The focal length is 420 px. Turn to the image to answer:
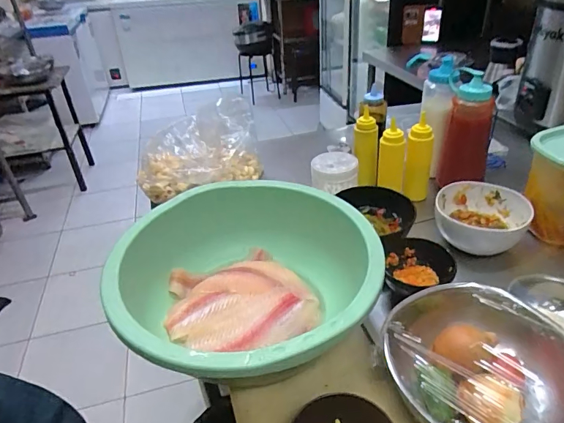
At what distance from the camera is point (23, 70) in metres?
2.31

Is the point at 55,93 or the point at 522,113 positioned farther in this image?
the point at 55,93

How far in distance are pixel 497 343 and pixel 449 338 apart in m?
0.06

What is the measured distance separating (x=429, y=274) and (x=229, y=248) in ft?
1.05

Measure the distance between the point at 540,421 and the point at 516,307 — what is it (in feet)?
0.44

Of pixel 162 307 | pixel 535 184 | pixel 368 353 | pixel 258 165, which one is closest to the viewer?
pixel 368 353

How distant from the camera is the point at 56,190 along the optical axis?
104.33 inches

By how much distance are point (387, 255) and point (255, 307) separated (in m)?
0.23

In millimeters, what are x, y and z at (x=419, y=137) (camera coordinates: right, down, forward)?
(256, -138, 776)

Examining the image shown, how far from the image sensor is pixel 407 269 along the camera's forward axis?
65.1cm

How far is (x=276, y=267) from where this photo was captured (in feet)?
2.18

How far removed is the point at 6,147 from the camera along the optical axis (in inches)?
94.10

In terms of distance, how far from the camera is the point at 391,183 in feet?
2.73

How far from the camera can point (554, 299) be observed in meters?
0.59

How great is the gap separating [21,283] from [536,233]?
7.204 ft

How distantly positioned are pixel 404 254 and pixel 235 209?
278 millimetres

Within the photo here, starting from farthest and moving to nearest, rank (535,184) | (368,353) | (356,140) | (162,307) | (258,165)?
(258,165)
(356,140)
(535,184)
(162,307)
(368,353)

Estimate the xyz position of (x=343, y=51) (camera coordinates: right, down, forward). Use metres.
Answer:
(0.406, -1.047, 2.756)

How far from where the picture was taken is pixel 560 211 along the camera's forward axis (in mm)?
688

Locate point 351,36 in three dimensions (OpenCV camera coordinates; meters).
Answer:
(0.422, -1.056, 2.533)

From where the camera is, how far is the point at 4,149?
7.788 ft

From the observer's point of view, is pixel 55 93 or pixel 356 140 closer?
pixel 356 140

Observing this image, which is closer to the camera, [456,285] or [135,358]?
[456,285]
